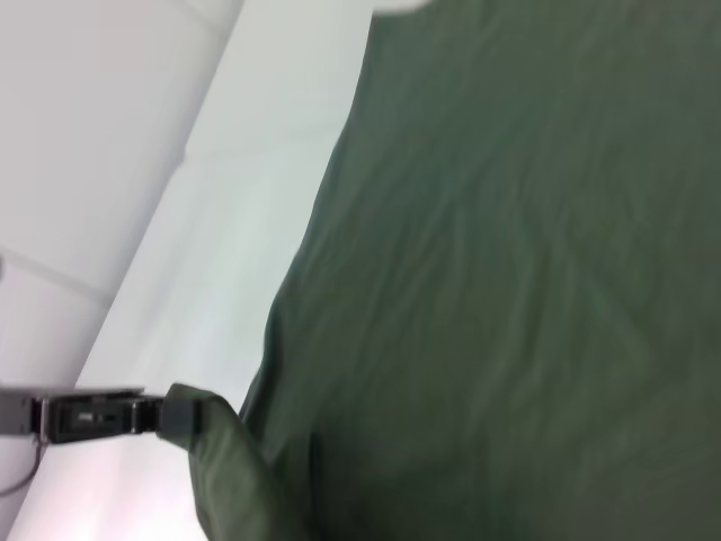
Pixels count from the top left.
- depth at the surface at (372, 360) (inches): 18.2
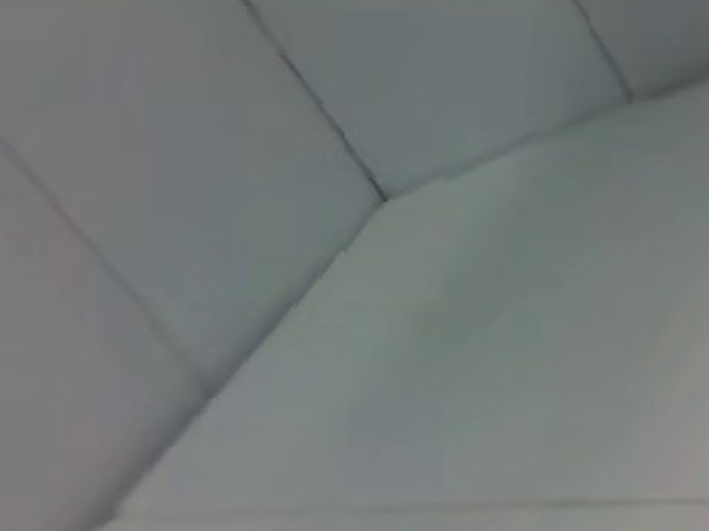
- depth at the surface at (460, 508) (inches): 23.0
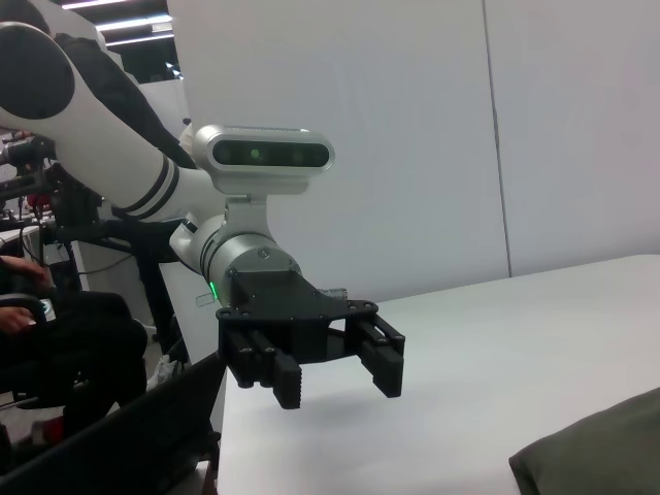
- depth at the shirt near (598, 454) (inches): 15.2
